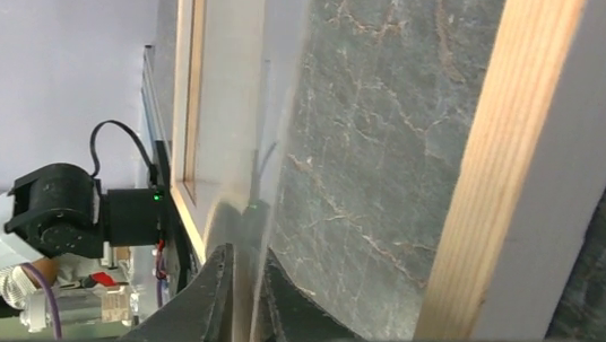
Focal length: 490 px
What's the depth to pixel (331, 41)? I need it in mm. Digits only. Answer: 191
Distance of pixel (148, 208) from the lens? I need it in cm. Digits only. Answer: 49.1
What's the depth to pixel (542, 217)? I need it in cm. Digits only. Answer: 9.1
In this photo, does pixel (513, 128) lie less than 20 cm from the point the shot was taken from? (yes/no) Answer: yes
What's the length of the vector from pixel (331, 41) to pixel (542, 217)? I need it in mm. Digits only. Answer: 120
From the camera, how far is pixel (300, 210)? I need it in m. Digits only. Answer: 0.218
